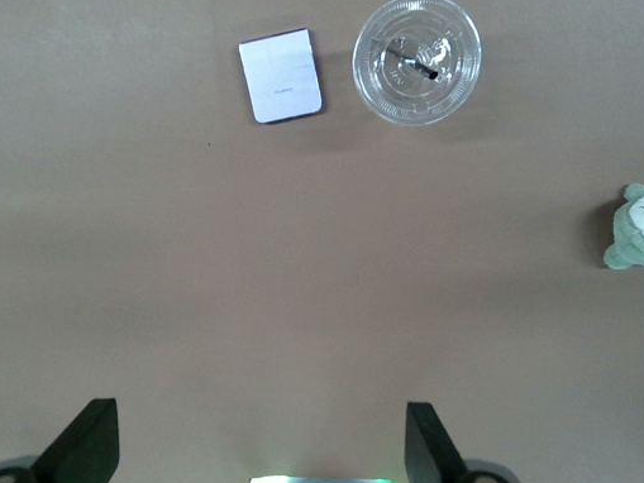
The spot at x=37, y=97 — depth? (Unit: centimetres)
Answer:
54.9 cm
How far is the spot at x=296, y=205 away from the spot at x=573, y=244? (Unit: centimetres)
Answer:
31.7 cm
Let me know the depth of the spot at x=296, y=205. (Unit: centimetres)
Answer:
56.9 cm
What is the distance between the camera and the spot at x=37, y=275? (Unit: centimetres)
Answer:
61.6 cm
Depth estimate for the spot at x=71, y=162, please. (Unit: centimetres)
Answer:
56.9 cm
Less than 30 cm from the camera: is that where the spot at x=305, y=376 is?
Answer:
no
